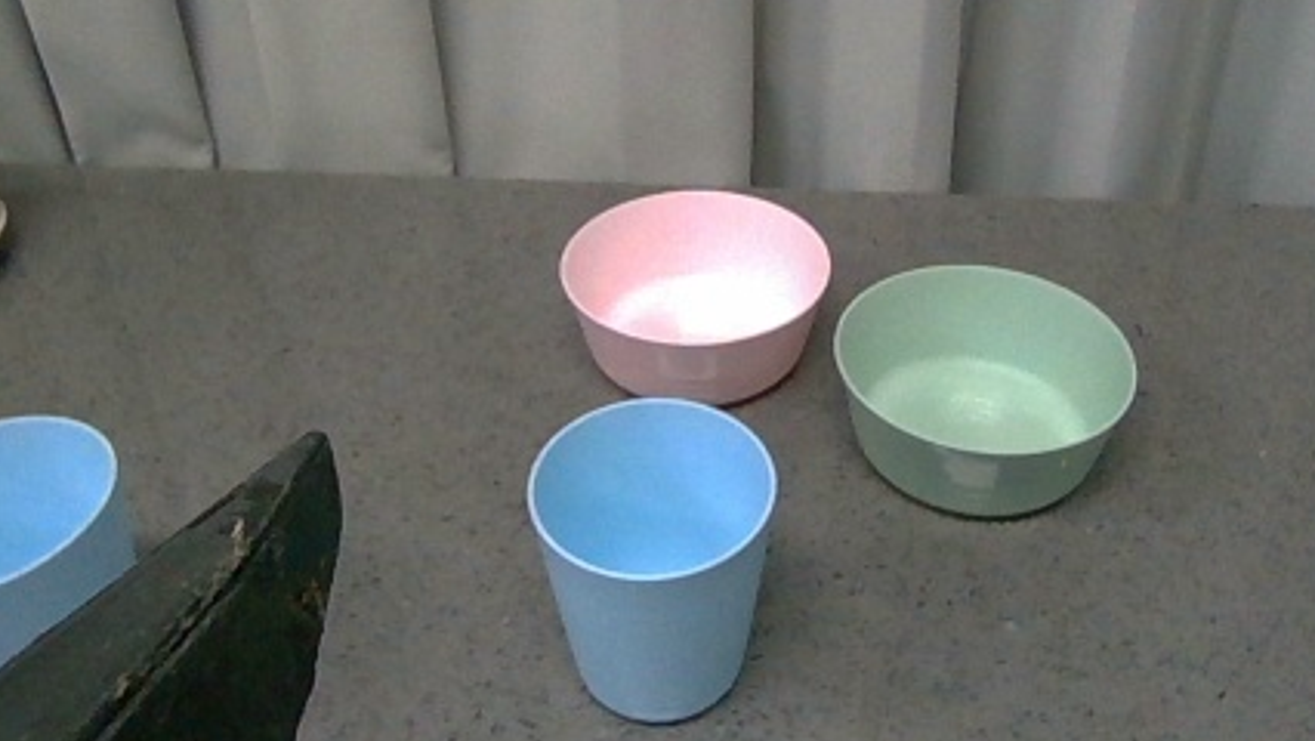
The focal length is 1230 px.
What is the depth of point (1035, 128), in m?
0.709
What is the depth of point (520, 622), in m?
0.437
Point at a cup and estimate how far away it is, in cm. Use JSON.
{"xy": [649, 492], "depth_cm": 42.7}
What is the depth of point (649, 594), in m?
0.353
